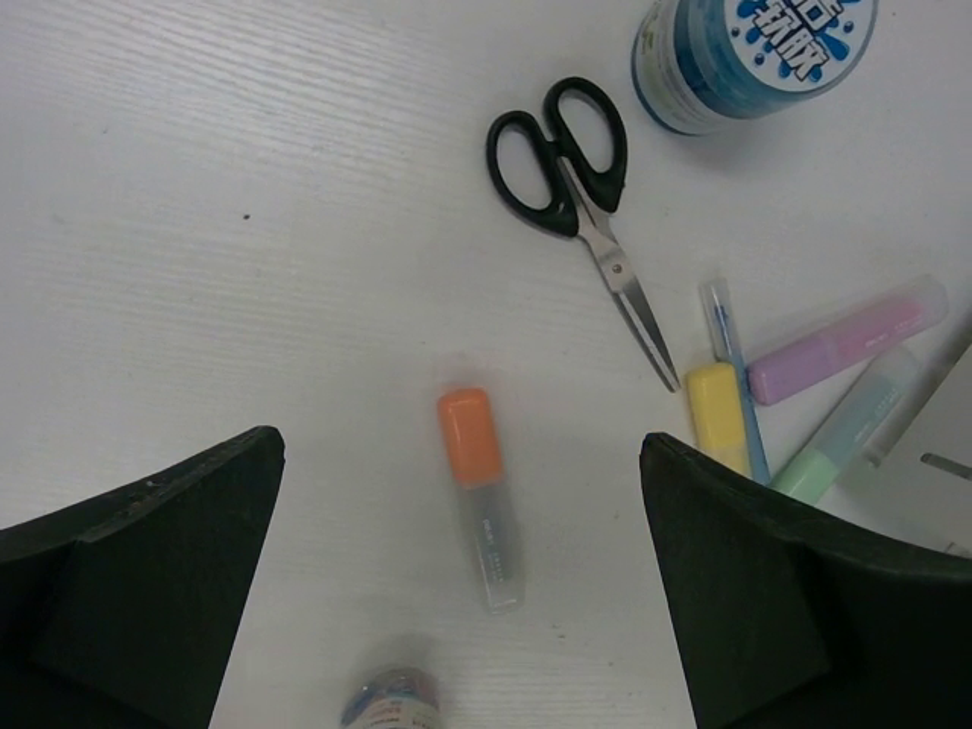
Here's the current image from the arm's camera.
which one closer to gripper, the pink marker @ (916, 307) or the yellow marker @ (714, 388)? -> The yellow marker.
